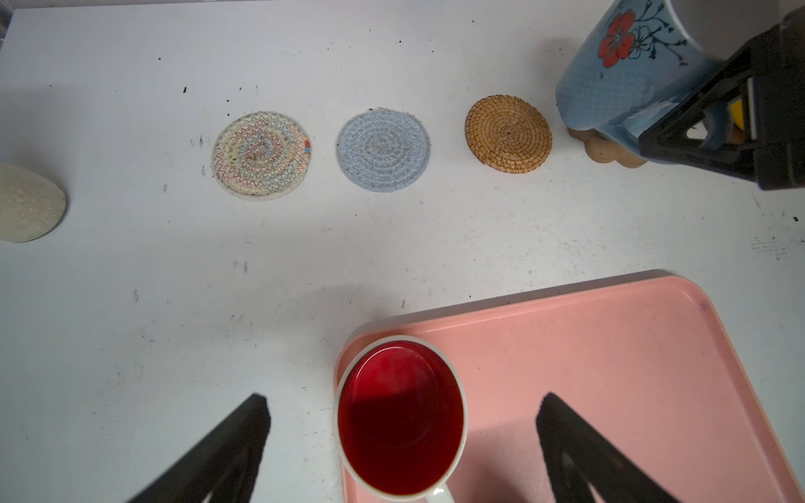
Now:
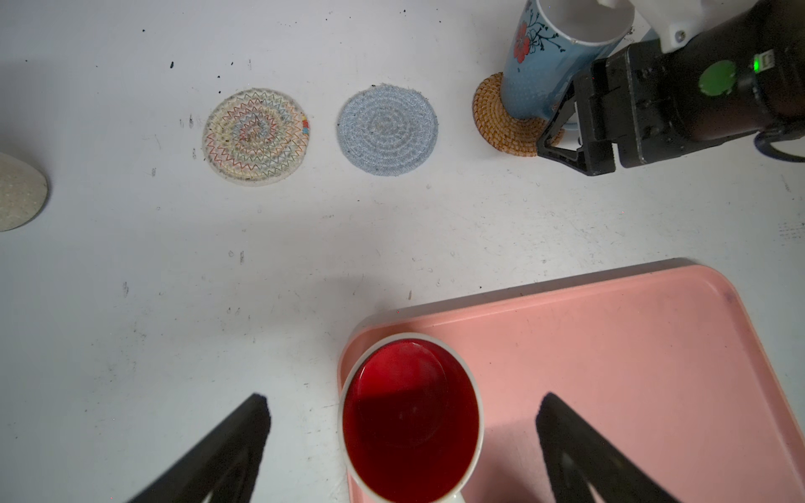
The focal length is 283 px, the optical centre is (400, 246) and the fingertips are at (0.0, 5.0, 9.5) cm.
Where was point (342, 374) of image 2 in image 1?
[338, 377]
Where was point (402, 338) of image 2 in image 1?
[395, 341]
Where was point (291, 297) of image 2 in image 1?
[291, 305]
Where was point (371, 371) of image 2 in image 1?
[366, 374]
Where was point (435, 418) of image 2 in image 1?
[426, 420]
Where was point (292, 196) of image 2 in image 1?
[293, 210]
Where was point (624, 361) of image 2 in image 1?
[606, 367]
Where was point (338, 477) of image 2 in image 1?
[334, 477]
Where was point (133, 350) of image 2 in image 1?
[141, 355]
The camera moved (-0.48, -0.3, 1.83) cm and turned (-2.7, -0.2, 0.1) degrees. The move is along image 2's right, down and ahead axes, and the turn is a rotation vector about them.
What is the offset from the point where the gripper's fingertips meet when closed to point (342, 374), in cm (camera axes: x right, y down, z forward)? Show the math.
Same point in image 1: (338, 377)
Lens distortion: small
Corrected for the turn = (338, 377) rotated by (2.7, 0.2, -0.1) degrees = (340, 361)
Shift in y = 361 − 374 = -13 px
Pixels from centre = 361 − 246 = 115 px
Depth = (focal length × move down − pixels from centre × move ahead) ÷ shift = (283 × (-0.3) − 115 × 1.83) ÷ (-13) = (-84.9 − 210.45) ÷ (-13) = -295.35 ÷ (-13) = 22.7 cm
Right of the camera ≈ -4.6 cm
Down from the camera ≈ 9.7 cm
From the fingertips = (right, down, depth) − fingertips = (-4.6, 9.7, 22.7) − (0.0, 5.0, 9.5) = (-4.6, 4.7, 13.2) cm
Between the fingers? no
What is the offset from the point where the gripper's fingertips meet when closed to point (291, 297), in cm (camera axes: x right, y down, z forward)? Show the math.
Same point in image 1: (291, 305)
Lens distortion: small
Corrected for the turn = (291, 305) rotated by (2.7, 0.2, -0.1) degrees = (293, 291)
Shift in y = 291 − 297 = -6 px, too small to triangulate
Depth by eye ≈ 25.5 cm
Right of the camera ≈ -9.9 cm
Down from the camera ≈ 4.3 cm
From the fingertips = (right, down, depth) − fingertips = (-9.9, 4.3, 25.5) − (0.0, 5.0, 9.5) = (-9.9, -0.7, 16.0) cm
Between the fingers? no
